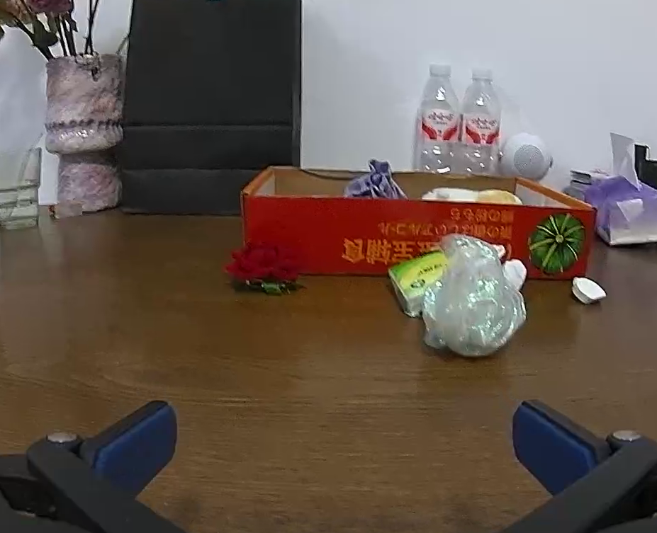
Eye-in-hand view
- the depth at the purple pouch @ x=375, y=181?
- About 0.543m
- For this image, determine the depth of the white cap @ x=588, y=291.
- About 0.406m
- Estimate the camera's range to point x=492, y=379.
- About 0.289m
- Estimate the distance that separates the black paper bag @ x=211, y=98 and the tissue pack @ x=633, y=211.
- About 0.574m
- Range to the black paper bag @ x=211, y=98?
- About 0.685m
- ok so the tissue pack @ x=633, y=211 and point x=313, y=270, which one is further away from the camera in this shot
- The tissue pack @ x=633, y=211
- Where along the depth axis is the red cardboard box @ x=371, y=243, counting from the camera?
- About 0.455m
